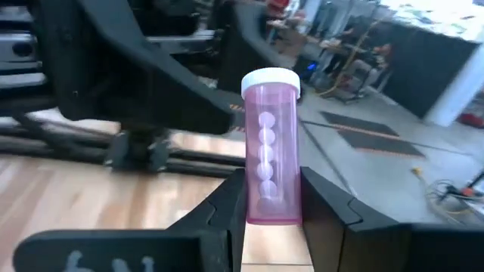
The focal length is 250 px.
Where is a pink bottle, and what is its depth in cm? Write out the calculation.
Pixel: (270, 151)
Opposite edges: (270, 67), (271, 224)
Apparent span = sqrt((271 - 270)^2 + (224 - 67)^2) = 157 px
Physical span: about 6.5 cm
Depth = focal length * physical span / apparent span = 250 * 6.5 / 157 = 10.4 cm
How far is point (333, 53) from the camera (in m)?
5.317
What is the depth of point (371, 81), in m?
5.396
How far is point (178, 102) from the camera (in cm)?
10.4
